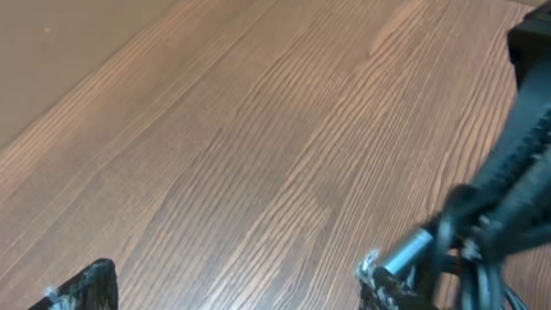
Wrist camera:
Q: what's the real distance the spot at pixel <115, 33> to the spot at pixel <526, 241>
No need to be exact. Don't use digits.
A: sixty-seven centimetres
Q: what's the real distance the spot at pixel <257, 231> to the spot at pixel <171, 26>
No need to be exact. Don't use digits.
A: forty-three centimetres
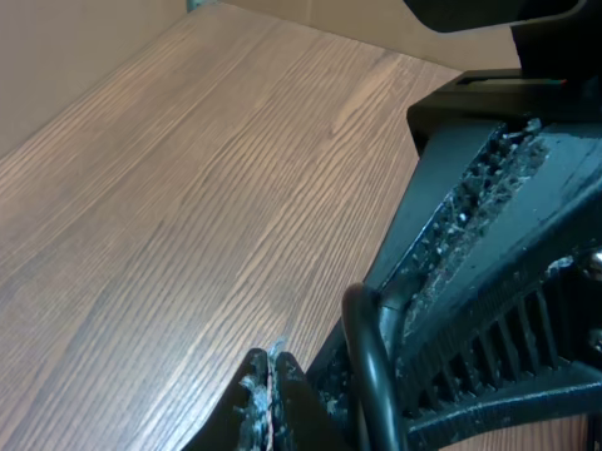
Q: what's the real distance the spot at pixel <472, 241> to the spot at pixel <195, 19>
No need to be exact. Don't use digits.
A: eighty-two centimetres
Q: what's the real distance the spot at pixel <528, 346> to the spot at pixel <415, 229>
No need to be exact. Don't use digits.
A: three centimetres
